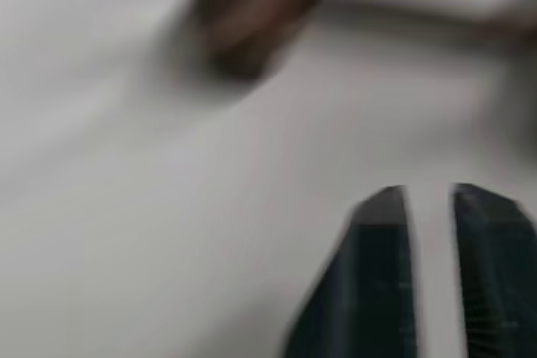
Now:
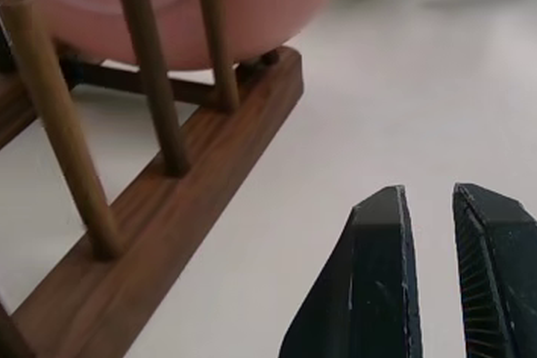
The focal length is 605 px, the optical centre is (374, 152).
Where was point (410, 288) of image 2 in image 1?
on the gripper
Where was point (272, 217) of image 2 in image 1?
out of view
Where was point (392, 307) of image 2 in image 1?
on the gripper
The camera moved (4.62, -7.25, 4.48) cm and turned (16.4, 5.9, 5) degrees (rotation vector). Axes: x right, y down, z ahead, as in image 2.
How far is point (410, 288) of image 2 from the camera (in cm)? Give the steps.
Match in image 1: it moves with the camera, so can't triangulate
Depth: about 7.0 cm
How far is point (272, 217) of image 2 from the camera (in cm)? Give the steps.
Match in image 1: out of view, so can't triangulate
Depth: about 20.7 cm
